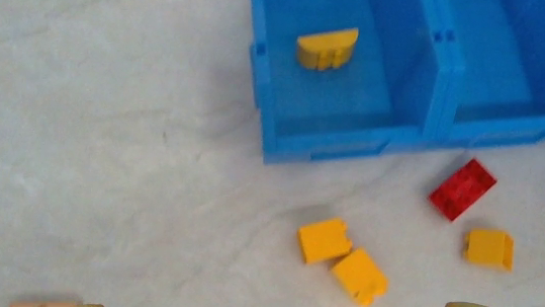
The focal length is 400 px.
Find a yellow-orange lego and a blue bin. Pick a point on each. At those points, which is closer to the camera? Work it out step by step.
Yellow-orange lego: at (363, 280), depth: about 33.7 cm
Blue bin: at (477, 51), depth: about 43.7 cm
Comparison: 33.7 < 43.7
Closer: yellow-orange lego
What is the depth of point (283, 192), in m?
0.392
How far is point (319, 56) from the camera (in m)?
0.411
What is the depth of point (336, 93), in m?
0.422
